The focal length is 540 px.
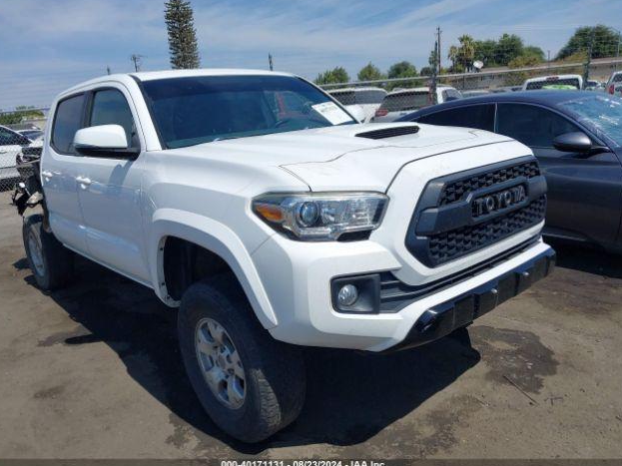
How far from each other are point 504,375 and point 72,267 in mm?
4183

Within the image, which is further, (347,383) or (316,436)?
(347,383)

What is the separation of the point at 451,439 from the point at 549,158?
318 centimetres

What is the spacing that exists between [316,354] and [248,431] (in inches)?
45.7

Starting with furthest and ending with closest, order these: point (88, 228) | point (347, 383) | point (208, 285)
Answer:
point (88, 228) > point (347, 383) > point (208, 285)

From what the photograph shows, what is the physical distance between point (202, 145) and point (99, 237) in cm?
126

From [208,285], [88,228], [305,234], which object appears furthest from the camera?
[88,228]

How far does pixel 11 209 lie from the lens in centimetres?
1103

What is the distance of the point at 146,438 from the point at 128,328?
5.48 feet

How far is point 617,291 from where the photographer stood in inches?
174

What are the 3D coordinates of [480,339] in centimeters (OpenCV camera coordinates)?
(119, 75, 379)

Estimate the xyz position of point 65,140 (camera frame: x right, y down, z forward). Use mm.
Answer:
(-2087, -789, 4568)

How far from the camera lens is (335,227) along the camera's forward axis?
2.27m

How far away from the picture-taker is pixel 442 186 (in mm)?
2383

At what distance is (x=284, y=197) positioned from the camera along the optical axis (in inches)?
89.9

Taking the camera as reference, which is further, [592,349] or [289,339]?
[592,349]

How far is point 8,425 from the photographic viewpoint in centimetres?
314

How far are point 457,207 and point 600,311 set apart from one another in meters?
2.35

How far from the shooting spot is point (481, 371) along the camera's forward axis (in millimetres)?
3357

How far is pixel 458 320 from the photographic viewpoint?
2442 mm

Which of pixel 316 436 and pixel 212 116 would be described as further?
pixel 212 116

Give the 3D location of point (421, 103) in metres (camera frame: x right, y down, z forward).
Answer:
(2.98, -3.49, 14.51)

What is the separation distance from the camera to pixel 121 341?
418cm
